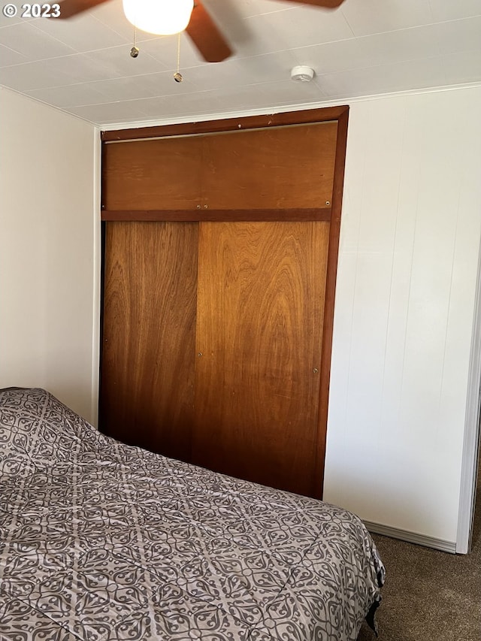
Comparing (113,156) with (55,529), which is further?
(113,156)

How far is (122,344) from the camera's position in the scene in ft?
11.9

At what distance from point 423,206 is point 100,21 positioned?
1.78m

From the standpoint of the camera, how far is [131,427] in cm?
362

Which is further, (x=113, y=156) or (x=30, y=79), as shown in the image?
(x=113, y=156)

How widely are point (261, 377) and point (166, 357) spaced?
2.49 ft

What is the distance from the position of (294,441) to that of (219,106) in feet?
6.91

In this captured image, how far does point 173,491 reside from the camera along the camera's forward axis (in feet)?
6.65

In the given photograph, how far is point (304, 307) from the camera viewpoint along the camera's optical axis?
2.96 metres

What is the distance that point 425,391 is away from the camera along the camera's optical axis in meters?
2.64

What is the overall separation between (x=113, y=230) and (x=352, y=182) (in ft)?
5.83

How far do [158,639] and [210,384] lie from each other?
6.76 feet

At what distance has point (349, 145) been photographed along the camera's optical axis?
109 inches

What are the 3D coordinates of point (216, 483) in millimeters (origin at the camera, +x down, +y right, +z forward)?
(701, -102, 2082)

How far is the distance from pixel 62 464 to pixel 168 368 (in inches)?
50.6

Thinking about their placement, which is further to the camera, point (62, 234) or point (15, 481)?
point (62, 234)

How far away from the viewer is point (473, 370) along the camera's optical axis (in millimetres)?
2559

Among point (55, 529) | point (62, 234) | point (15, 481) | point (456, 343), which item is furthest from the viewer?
point (62, 234)

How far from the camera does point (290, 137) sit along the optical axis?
2.93 meters

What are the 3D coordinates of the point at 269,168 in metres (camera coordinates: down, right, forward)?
(-0.94, 0.18, 2.99)

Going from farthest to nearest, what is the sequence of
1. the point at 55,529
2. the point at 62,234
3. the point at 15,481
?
the point at 62,234 → the point at 15,481 → the point at 55,529

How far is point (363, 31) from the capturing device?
194cm

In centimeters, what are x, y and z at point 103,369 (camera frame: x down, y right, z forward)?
(37, -105, 369)
